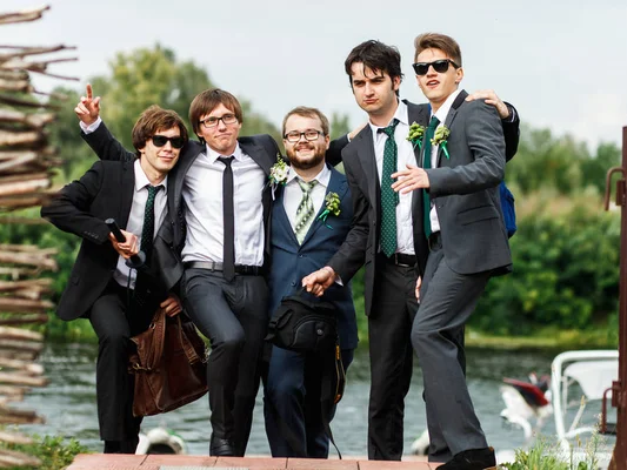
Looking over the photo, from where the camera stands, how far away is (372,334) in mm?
5987

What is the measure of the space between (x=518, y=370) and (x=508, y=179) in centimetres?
1220

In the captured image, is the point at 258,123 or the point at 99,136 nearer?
the point at 99,136

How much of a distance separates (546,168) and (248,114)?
18.3 metres

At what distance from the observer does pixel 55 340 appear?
92.4 ft

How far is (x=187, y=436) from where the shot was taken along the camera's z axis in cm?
1805

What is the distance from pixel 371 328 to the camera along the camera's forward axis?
19.7 feet

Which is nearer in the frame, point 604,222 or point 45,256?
point 45,256

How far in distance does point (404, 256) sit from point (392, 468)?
1.10m

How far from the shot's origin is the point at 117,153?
6272 millimetres

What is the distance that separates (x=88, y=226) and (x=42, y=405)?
1602 cm

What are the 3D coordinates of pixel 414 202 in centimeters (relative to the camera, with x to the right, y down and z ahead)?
(44, -14, 556)

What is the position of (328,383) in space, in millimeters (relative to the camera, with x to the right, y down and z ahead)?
(74, 724, 6173)

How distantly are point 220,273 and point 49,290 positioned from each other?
243 cm

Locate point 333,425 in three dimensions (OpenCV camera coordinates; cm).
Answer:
(32, 304, 2014)

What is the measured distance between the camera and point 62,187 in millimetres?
5728

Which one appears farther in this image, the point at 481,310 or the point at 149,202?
the point at 481,310

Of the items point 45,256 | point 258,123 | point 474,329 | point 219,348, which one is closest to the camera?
point 45,256

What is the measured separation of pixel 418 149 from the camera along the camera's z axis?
5.55 meters

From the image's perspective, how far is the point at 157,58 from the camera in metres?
50.3

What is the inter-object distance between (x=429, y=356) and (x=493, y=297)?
1000 inches

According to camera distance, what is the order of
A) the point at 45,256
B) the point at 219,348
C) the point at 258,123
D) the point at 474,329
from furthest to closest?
the point at 258,123
the point at 474,329
the point at 219,348
the point at 45,256

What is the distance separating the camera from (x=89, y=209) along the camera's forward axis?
6.01 metres
